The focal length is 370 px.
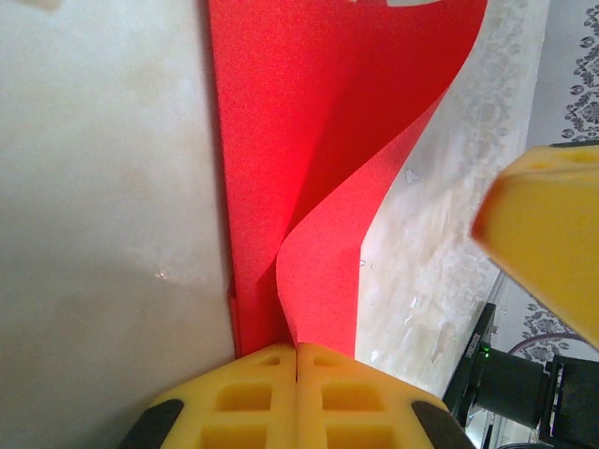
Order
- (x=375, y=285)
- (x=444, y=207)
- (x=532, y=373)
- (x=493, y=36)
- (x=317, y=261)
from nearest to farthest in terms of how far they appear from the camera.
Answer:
1. (x=317, y=261)
2. (x=375, y=285)
3. (x=444, y=207)
4. (x=493, y=36)
5. (x=532, y=373)

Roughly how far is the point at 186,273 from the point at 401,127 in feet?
0.250

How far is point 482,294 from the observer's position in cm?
39.9

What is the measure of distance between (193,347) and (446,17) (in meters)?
0.118

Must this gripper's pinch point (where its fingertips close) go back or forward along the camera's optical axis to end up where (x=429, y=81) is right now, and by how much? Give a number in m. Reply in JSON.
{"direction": "forward", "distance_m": 0.018}

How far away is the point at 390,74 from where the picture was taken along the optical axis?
0.103 metres

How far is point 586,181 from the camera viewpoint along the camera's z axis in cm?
6.5

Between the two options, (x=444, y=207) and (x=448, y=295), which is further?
(x=448, y=295)

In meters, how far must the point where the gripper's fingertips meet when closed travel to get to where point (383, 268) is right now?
0.068

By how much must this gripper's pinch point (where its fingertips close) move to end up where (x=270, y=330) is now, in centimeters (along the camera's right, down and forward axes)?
(-0.6, -1.0, -0.5)

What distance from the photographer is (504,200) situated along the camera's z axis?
0.237 feet

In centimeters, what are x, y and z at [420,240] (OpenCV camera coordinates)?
(6.4, 0.7, 18.4)

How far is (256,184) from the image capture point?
0.252 feet

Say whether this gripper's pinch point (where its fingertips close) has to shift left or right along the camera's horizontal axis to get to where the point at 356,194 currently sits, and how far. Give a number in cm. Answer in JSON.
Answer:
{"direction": "right", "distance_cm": 1.7}

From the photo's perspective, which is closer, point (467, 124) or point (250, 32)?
point (250, 32)

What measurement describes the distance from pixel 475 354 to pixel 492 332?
0.112 metres

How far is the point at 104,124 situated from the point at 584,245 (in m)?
0.082

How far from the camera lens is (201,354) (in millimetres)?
76

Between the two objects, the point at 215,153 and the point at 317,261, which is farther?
the point at 317,261

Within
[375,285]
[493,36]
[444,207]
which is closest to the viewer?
[375,285]

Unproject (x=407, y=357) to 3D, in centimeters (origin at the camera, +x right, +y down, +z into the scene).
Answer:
(6.3, 7.2, 20.3)

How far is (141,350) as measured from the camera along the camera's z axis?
0.209 ft

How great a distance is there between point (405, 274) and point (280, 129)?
118mm

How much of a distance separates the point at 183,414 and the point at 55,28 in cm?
5.9

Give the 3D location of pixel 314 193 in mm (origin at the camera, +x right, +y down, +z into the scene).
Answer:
(5, -9, 92)

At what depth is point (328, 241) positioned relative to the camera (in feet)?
0.333

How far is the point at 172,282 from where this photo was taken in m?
0.067
